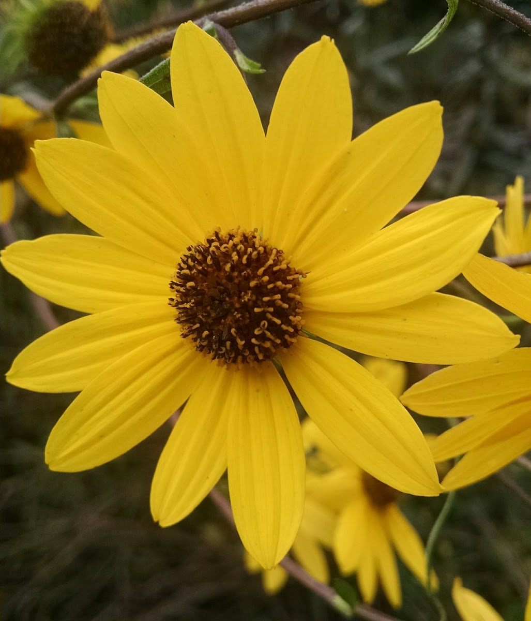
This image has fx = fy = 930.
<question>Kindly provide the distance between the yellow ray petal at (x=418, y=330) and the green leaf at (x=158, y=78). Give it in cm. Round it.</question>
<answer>4</answer>
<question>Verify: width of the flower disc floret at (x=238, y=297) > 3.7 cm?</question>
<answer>No</answer>
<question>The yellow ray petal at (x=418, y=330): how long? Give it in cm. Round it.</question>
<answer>2</answer>
